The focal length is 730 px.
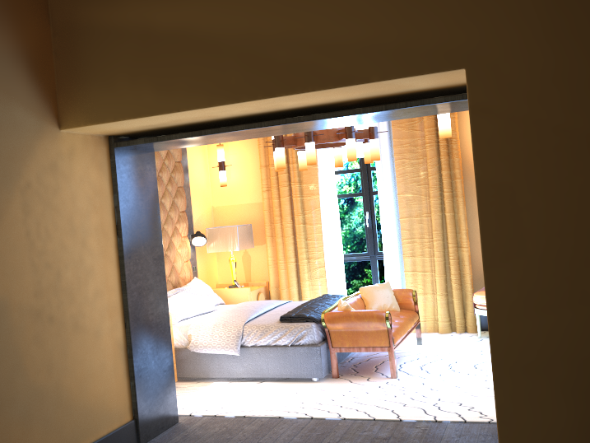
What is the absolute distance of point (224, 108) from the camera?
429 cm

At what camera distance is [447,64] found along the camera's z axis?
3780 mm

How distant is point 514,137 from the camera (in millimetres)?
3696

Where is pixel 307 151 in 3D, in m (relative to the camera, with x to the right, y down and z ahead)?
(0.11, -0.63, 6.53)

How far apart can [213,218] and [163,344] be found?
4.10m

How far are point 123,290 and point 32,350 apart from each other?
3.36 feet

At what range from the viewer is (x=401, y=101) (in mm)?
4775

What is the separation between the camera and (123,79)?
4.38 metres

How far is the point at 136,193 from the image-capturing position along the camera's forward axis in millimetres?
5287

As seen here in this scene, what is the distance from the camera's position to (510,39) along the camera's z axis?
368cm

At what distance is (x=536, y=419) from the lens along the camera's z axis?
3726 mm

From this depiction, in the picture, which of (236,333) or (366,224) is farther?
(366,224)

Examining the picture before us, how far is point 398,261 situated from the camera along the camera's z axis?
8599 mm

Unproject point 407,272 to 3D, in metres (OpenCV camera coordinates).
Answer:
(1.30, 0.59, 8.59)

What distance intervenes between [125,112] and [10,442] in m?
2.00

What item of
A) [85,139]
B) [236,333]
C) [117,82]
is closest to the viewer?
[117,82]

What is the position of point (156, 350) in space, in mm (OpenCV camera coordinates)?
(-1031, 961, 5397)

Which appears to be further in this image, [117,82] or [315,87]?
[117,82]

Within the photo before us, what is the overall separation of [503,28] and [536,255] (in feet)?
3.73

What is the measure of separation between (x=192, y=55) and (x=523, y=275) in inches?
86.1

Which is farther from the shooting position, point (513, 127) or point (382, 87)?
point (382, 87)

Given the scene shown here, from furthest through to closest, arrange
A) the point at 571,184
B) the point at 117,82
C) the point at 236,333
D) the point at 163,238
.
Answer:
the point at 163,238 > the point at 236,333 > the point at 117,82 > the point at 571,184

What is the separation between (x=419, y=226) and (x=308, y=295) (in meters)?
1.56
